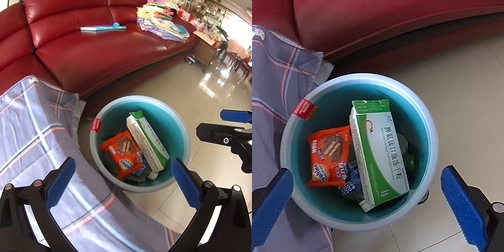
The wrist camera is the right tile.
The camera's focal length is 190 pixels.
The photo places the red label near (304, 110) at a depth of 30.1 centimetres.
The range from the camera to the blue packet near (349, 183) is 29.3 centimetres.
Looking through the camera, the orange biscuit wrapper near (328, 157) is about 28.4 centimetres away.
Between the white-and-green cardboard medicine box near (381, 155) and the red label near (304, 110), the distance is 14.3 centimetres.
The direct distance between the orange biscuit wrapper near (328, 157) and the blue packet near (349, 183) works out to 5.6 centimetres.
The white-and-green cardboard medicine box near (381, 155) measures 7.5 centimetres across.
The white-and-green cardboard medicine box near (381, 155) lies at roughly 28.6 centimetres from the camera.
